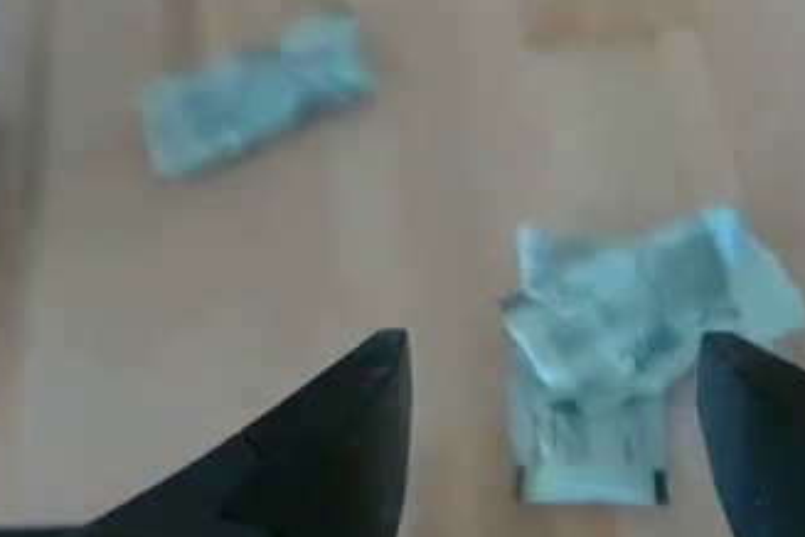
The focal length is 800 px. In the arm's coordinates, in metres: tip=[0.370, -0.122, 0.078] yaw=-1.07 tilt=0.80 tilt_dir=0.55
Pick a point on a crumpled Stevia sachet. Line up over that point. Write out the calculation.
Crumpled Stevia sachet: at (638, 331)
Going straight down, the gripper lands at: (551, 445)
Offset right in the image ≈ 0.019 m
Offset up in the image ≈ 0.022 m
Image right, in the arm's axes = (cos(yaw), sin(yaw)) = (cos(-1.07), sin(-1.07)) = (0.480, -0.877)
Image up, in the arm's axes = (-sin(yaw), cos(yaw)) = (0.877, 0.480)
Move = offset right × image right + offset up × image up = 0.019 × (0.480, -0.877) + 0.022 × (0.877, 0.480) = (0.028, -0.006) m
New position = tip + move = (0.370, -0.122) + (0.028, -0.006) = (0.398, -0.128) m
Distance to move = √(0.028² + (-0.006)²) = 0.029 m
Lined up to begin with (within 0.02 m)? 0.029 ≥ 0.02, so no
